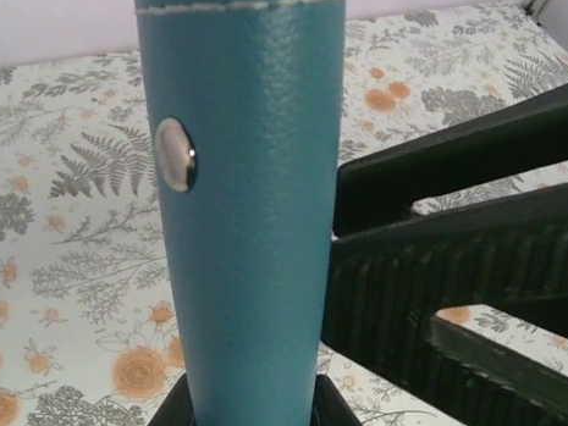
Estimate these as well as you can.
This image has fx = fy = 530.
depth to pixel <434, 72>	737 mm
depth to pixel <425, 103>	692 mm
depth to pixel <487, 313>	521 mm
